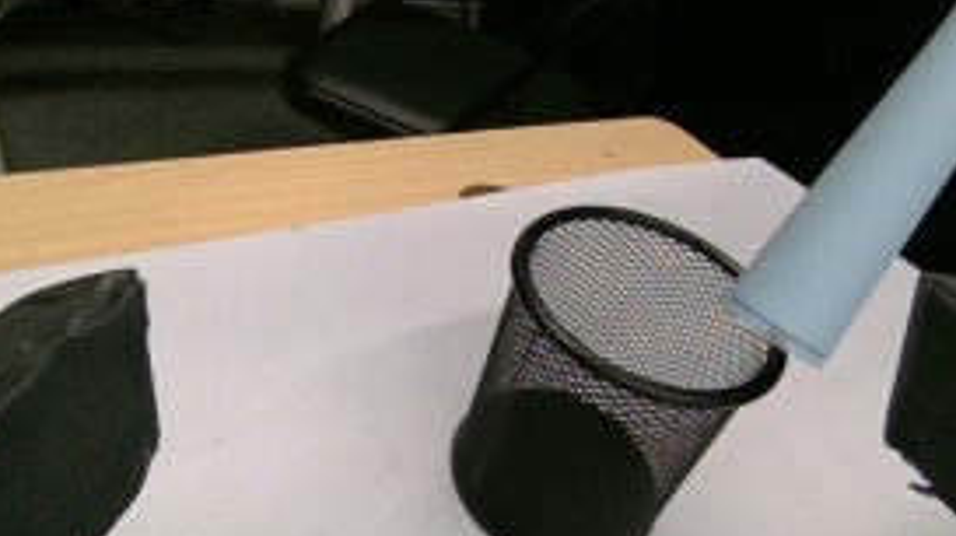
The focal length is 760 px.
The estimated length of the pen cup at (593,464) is 12.7 centimetres.
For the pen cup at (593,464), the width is 7.5 centimetres.
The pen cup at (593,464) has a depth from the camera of 23.4 centimetres.
